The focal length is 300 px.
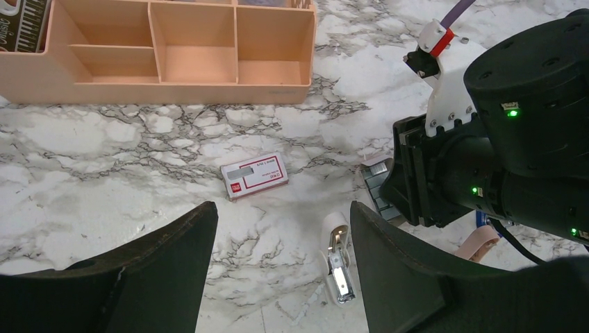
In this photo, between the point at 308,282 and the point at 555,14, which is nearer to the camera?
the point at 308,282

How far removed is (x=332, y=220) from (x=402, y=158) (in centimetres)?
8.4

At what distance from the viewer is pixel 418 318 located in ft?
0.219

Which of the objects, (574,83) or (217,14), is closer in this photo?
(574,83)

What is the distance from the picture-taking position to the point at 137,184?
321 millimetres

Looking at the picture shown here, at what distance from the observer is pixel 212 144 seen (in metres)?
0.346

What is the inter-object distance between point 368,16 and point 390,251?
0.436m

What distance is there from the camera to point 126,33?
0.317 metres

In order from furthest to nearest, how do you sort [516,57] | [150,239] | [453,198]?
[453,198]
[516,57]
[150,239]

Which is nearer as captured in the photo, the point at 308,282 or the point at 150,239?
the point at 150,239

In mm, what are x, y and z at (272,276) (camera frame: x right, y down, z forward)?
(-26, 113, 319)

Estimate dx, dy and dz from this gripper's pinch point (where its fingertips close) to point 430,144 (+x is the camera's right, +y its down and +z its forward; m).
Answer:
(0.114, -0.039, 0.090)

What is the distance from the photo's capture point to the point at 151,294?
80mm

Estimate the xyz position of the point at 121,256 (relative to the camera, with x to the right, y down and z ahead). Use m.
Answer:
(-0.047, 0.023, 0.080)

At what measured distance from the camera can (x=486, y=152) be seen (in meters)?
0.211

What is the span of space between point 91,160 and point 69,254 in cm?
9.7

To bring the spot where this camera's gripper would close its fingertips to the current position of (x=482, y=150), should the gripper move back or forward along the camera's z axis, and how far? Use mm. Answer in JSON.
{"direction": "forward", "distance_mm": 66}

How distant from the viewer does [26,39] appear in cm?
27.9

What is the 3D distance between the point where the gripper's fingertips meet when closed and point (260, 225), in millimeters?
190

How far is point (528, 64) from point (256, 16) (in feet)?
0.833

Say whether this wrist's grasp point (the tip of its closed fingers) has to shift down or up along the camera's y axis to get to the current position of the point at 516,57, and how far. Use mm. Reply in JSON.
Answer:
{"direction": "up", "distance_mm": 75}

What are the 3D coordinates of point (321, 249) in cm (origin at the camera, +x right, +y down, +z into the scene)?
(2.6, 8.5, 32.2)

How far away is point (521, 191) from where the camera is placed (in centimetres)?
18.2

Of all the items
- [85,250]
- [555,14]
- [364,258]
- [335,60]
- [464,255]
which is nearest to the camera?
[364,258]

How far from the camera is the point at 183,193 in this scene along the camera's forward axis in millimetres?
326

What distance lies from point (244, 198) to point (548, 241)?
0.394 m

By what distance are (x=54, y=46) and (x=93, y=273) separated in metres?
0.295
